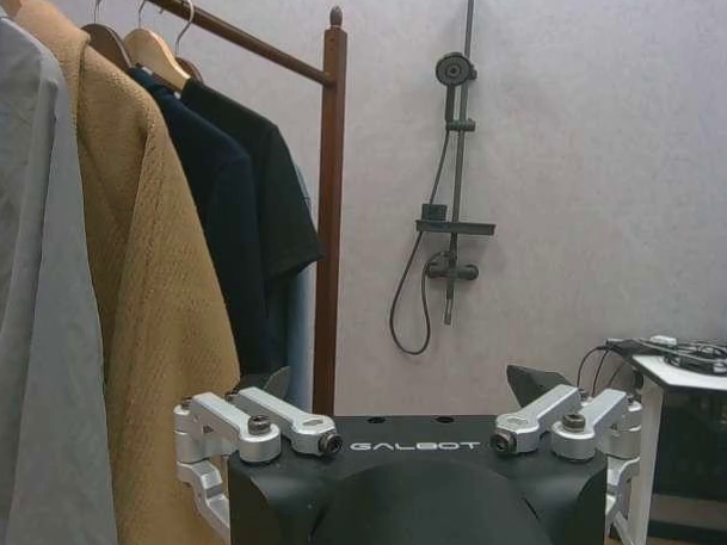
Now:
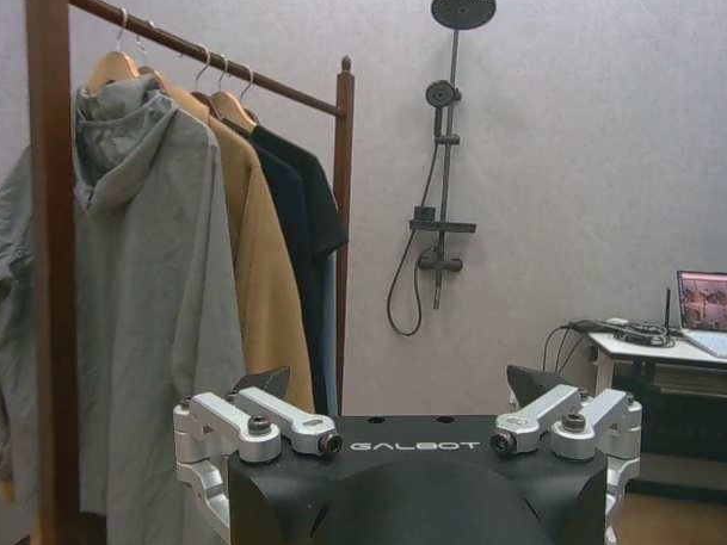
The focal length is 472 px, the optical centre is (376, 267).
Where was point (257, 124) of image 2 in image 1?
[191, 78]
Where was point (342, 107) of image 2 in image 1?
[330, 73]
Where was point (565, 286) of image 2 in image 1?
[598, 298]
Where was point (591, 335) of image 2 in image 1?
[636, 359]
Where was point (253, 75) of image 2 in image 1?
[194, 11]
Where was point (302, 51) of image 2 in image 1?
[291, 24]
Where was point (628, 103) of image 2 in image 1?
[676, 80]
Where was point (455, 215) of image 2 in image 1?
[469, 214]
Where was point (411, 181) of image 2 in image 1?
[417, 175]
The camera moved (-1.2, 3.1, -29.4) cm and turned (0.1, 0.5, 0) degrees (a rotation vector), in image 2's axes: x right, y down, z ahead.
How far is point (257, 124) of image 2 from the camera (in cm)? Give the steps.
In image 1: (191, 78)
Lens distortion: small
Corrected for the turn = (191, 78) rotated by (-0.1, -0.5, 0) degrees = (186, 78)
Disparity in x = 186 - 257 = -71 px
Pixels from centre = 186 - 376 = -190 px
Depth = (focal length * move right - pixels from centre * move ahead) / disparity = (472 * (-1.2) - (-190) * (-29.4)) / (-71) = (-566.4 - 5586) / (-71) = -6152.4 / (-71) = 86.7 cm
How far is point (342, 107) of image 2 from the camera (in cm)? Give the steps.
In image 1: (330, 73)
Lens distortion: small
Corrected for the turn = (330, 73) rotated by (-0.1, -0.5, 0) degrees = (326, 74)
Disparity in y = 74 - 107 = -33 px
Pixels from centre = 74 - 267 = -193 px
Depth = (focal length * move down - pixels from centre * move ahead) / disparity = (472 * 3.1 - (-193) * (-29.4)) / (-33) = (1463.2 - 5674.2) / (-33) = -4211 / (-33) = 127.6 cm
